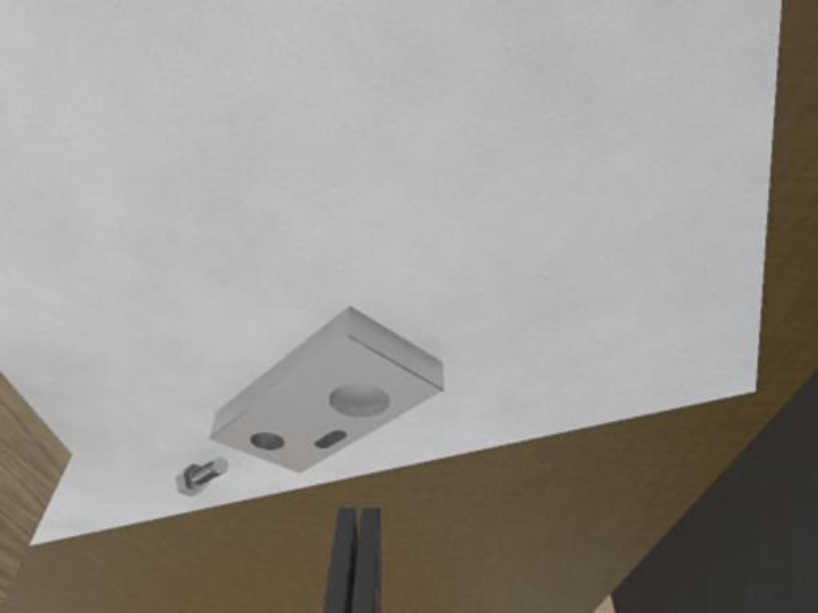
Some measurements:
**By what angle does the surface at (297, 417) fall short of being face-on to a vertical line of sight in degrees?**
0

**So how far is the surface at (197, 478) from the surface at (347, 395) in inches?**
3.9

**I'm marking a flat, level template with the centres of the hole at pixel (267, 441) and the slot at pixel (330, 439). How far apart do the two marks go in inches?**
1.0

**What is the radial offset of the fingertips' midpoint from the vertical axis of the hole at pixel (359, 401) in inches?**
1.7

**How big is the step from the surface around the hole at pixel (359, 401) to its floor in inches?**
0.2

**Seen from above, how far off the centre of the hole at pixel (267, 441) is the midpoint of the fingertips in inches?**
3.3

